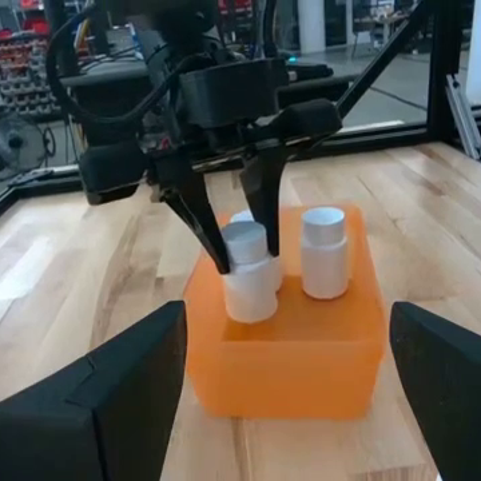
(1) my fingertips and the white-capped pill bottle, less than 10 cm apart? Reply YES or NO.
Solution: NO
